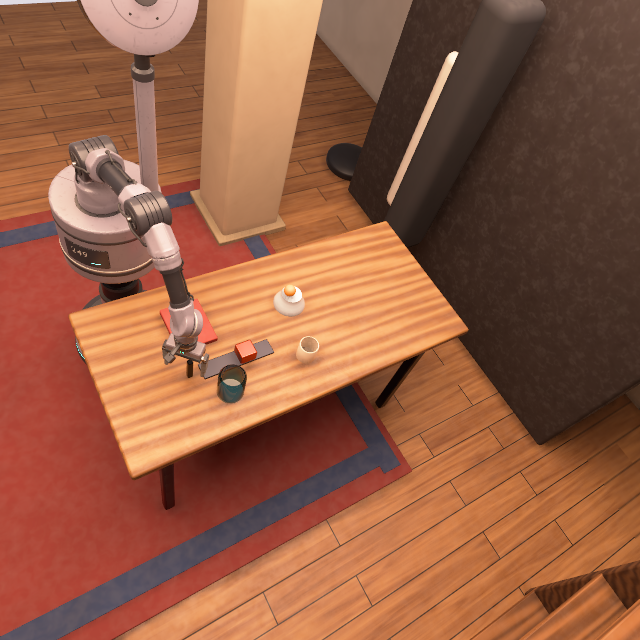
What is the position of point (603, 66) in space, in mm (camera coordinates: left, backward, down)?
(-999, -1884, -893)

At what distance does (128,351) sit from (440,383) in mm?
1691

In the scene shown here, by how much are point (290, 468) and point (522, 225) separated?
1508 mm

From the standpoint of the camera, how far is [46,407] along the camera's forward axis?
231.8 cm

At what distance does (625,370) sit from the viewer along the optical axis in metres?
2.187

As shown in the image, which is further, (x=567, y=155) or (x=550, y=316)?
(x=550, y=316)

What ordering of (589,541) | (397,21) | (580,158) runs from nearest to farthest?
(580,158), (589,541), (397,21)

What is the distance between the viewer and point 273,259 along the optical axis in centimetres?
210.8

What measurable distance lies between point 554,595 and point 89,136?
3.455 m

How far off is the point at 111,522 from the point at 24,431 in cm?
54.5

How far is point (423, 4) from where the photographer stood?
248.5 centimetres

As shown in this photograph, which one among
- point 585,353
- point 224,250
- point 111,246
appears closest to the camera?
point 111,246

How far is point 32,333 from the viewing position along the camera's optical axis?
249.0cm

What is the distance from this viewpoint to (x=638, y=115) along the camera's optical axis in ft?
6.023

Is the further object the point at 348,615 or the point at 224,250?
the point at 224,250

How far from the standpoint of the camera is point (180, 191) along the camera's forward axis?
3179 mm

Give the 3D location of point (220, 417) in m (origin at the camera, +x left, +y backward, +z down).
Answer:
(0.317, -1.704, 0.311)

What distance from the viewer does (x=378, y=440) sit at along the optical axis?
8.399 feet

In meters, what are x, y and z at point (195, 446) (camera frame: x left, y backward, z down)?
(0.381, -1.636, 0.387)

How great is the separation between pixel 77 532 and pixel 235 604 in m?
0.676

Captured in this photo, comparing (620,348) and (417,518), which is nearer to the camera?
(620,348)

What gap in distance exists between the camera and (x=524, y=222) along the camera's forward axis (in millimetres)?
2385

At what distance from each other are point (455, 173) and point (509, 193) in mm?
263
